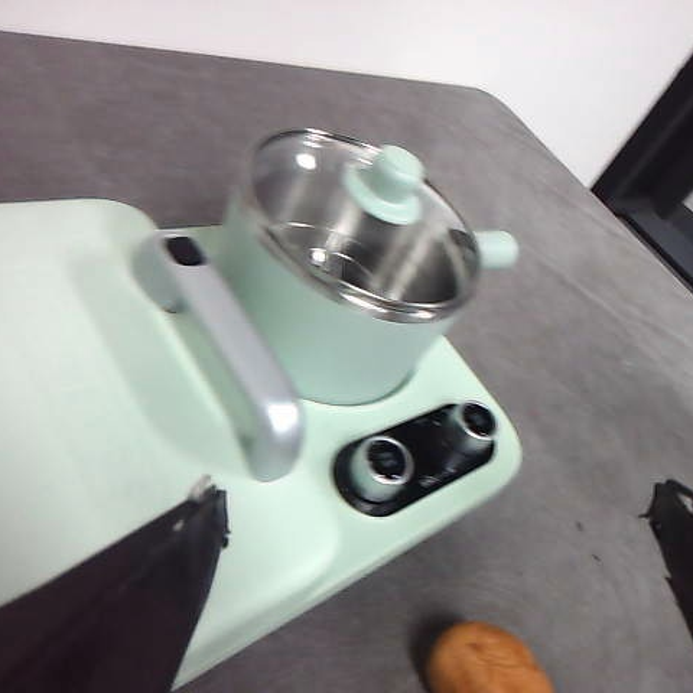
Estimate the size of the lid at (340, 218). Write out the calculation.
Physical size ≈ 15.5 cm
Endpoints: (244, 191), (479, 258)
Size in pixels = √((479 - 244)² + (258 - 191)²) = 244 px
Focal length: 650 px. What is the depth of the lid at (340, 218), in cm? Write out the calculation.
Distance = focal length · physical size / size in pixels = 650 · 15.5 / 244 = 41.3 cm
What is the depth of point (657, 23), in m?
1.245
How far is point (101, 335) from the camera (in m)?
0.325
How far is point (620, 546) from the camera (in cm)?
53.3
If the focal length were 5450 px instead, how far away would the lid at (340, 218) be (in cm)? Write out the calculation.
Distance = focal length · physical size / size in pixels = 5450 · 15.5 / 244 = 346.2 cm
